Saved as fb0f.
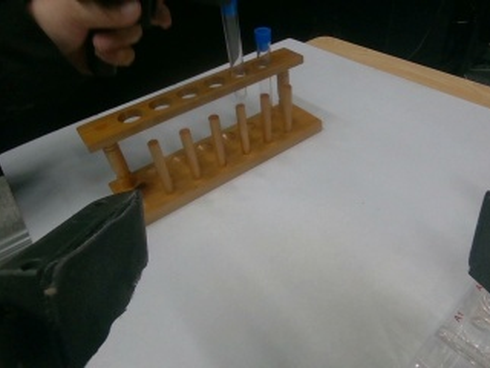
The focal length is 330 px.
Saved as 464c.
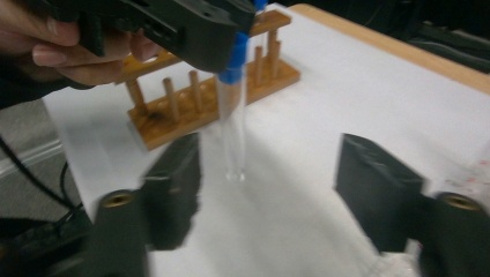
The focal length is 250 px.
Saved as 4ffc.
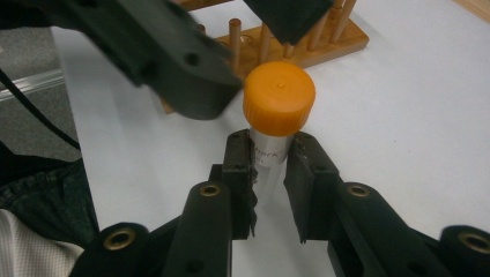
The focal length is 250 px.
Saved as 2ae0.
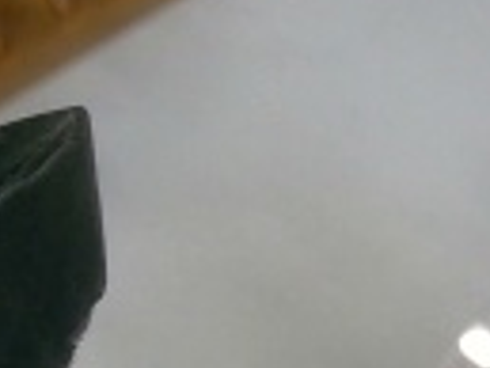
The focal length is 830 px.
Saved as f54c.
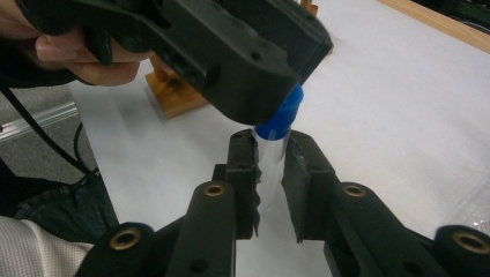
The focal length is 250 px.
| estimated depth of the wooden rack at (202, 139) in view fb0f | 16.5 inches |
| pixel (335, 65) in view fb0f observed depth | 20.8 inches |
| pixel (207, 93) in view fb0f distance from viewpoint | 12.8 inches |
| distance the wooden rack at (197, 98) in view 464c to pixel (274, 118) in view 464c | 4.0 inches |
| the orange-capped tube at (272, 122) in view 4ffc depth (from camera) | 2.3 inches |
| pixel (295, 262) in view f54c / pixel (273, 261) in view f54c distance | 0.7 inches |
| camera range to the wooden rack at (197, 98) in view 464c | 11.7 inches |
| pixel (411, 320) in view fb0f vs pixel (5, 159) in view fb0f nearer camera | pixel (411, 320) in view fb0f |
